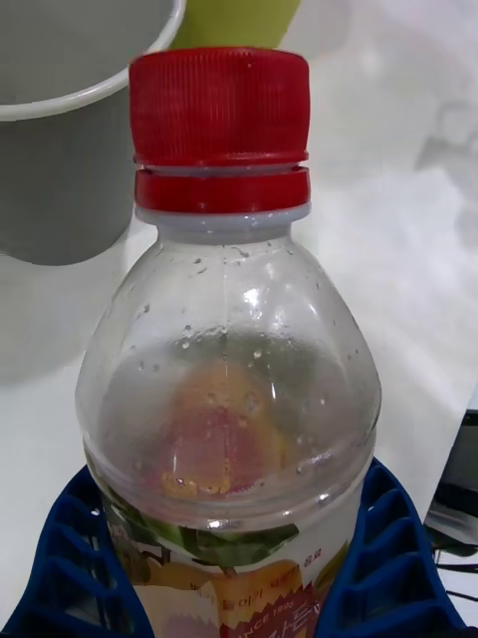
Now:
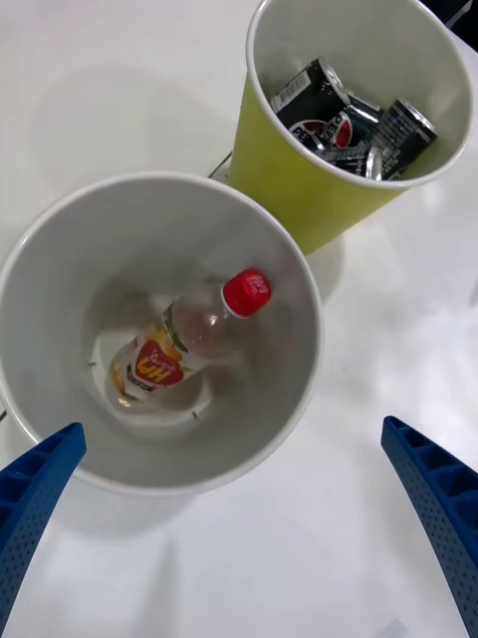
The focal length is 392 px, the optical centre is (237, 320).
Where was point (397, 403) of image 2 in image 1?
[338, 262]
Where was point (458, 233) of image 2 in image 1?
[403, 102]
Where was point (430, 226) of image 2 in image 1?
[373, 92]
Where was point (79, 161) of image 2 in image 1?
out of view
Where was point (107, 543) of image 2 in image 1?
out of view
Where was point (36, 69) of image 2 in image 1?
out of view
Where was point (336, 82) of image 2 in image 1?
out of view
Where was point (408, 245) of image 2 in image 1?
[349, 107]
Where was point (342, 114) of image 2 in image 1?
out of view
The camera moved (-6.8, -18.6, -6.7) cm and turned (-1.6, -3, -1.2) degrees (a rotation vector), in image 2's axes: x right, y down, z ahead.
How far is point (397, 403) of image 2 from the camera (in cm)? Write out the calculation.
Same point in image 1: (338, 262)
Lens distortion: small
With the camera's turn undone = (338, 262) rotated by (1.6, 3, 1.2) degrees = (362, 252)
Shift in y = 252 - 403 = -151 px
Pixels from centre = 252 - 320 = -68 px
Depth = (focal length · move down - pixels from centre · move ahead) / shift = (392 · (-18.6) - (-68) · (-6.7)) / (-151) = (-7291.2 - 455.6) / (-151) = -7746.8 / (-151) = 51.3 cm
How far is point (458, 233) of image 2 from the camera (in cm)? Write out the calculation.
Same point in image 1: (403, 102)
Lens distortion: small
With the camera's turn undone = (403, 102) rotated by (1.6, 3, 1.2) degrees = (436, 86)
Shift in y = 86 - 233 = -147 px
Pixels from centre = 86 - 320 = -234 px
Depth = (focal length · move down - pixels from centre · move ahead) / shift = (392 · (-18.6) - (-234) · (-6.7)) / (-147) = (-7291.2 - 1567.8) / (-147) = -8859 / (-147) = 60.3 cm
